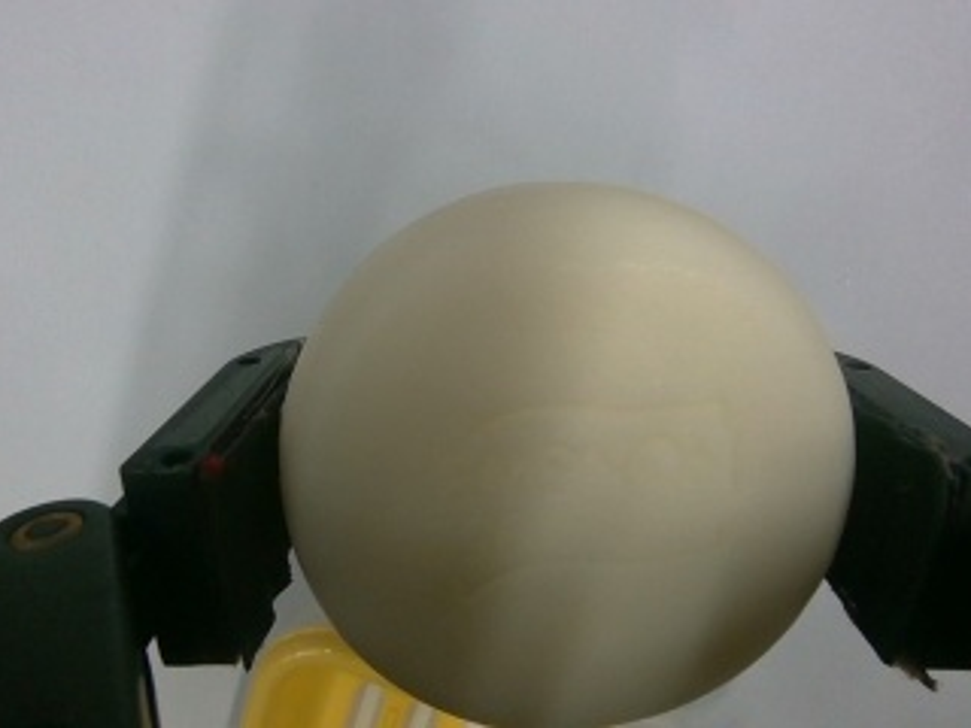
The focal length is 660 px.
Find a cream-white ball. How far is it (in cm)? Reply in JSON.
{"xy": [568, 426], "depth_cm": 6.9}
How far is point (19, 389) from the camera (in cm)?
22.3
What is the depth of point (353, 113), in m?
0.196
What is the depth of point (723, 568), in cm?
7.2
